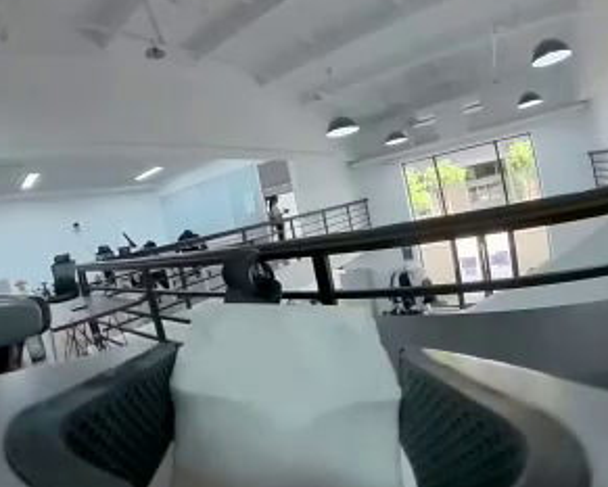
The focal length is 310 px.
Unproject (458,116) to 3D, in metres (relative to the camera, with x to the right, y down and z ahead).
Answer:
(3.423, -2.716, 6.195)

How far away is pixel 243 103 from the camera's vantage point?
511.3cm

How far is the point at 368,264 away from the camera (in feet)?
29.201

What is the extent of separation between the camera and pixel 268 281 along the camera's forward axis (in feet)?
3.800

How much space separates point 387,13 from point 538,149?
189.58 inches

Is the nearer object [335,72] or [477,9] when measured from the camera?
[477,9]

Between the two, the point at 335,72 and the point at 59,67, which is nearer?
the point at 59,67

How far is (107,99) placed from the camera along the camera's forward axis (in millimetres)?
3271

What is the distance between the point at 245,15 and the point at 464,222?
13.209ft

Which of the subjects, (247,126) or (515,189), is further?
(515,189)

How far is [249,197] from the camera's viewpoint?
630.4cm

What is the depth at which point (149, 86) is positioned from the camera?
3.718 m

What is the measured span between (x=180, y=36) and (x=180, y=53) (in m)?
0.311

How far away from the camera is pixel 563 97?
17.218 feet

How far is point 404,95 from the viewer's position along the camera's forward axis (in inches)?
258.68

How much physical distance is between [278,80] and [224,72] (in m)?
1.034

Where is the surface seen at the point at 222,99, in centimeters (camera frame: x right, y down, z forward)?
(-134.0, -235.0, 474.1)
